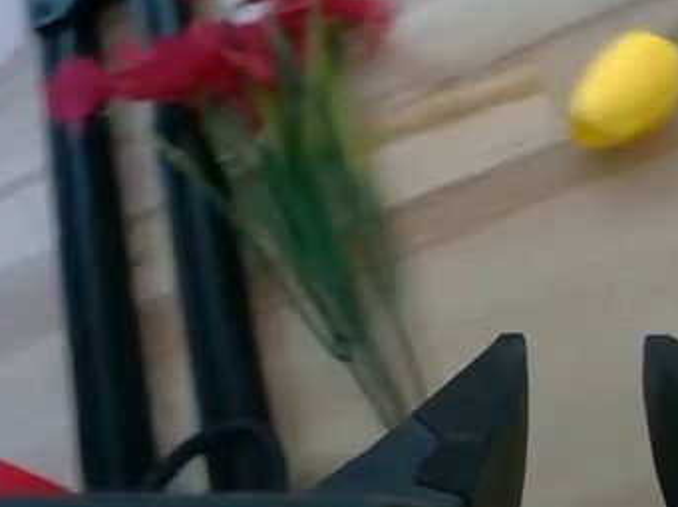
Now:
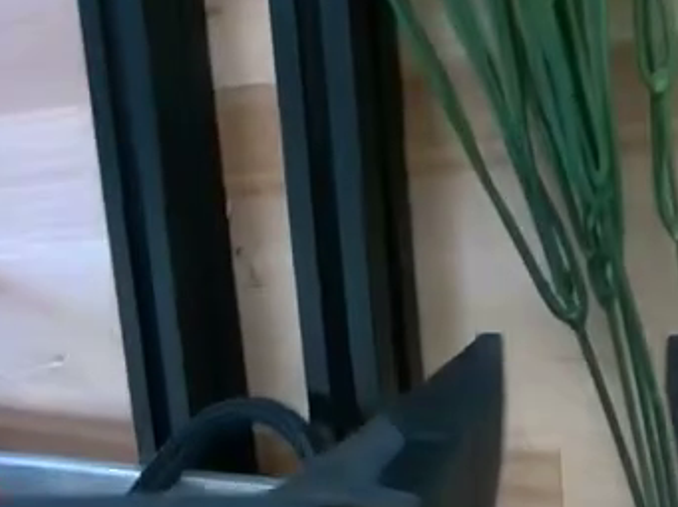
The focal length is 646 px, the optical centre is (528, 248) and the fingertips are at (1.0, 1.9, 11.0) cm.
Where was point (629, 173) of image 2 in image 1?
[361, 286]
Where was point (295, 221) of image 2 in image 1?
[190, 361]
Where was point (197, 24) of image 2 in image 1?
[126, 272]
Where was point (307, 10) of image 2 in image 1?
[188, 247]
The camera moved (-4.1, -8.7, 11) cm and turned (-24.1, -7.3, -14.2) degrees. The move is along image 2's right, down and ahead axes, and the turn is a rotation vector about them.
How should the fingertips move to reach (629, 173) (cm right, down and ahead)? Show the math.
Same point in image 1: (361, 286)
Lens distortion: small
Corrected for the turn = (361, 286) rotated by (24.1, 7.3, 14.2) degrees = (468, -27)
Shift in y = -27 - 173 = -200 px
Pixels from centre = -27 - 248 = -275 px
Depth = (focal length · move down - pixels from centre · move ahead) / shift = (646 · (-8.7) - (-275) · 11) / (-200) = (-5620.2 - (-3025)) / (-200) = -2595.2 / (-200) = 13.0 cm
Right of the camera = (x - centre x) · depth / focal length = (629 - 528) · 13.0 / 646 = 2.0 cm
Down from the camera = (y - centre y) · depth / focal length = (173 - 248) · 13.0 / 646 = -1.5 cm
From the fingertips = (right, down, depth) - fingertips = (2.0, -1.5, 13.0) - (1.0, 1.9, 11.0) = (1.0, -3.4, 2.0) cm
Between the fingers? no
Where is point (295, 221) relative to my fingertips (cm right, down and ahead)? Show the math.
Same point in image 1: (190, 361)
Lens distortion: small
Corrected for the turn = (190, 361) rotated by (24.1, 7.3, 14.2) degrees = (294, 12)
Shift in y = 12 - 221 = -209 px
Pixels from centre = 12 - 248 = -236 px
Depth = (focal length · move down - pixels from centre · move ahead) / shift = (646 · (-8.7) - (-236) · 11) / (-209) = (-5620.2 - (-2596)) / (-209) = -3024.2 / (-209) = 14.5 cm
Right of the camera = (x - centre x) · depth / focal length = (295 - 528) · 14.5 / 646 = -5.2 cm
Down from the camera = (y - centre y) · depth / focal length = (221 - 248) · 14.5 / 646 = -0.6 cm
From the fingertips = (right, down, depth) - fingertips = (-5.2, -0.6, 14.5) - (1.0, 1.9, 11.0) = (-6.2, -2.5, 3.5) cm
Between the fingers? no
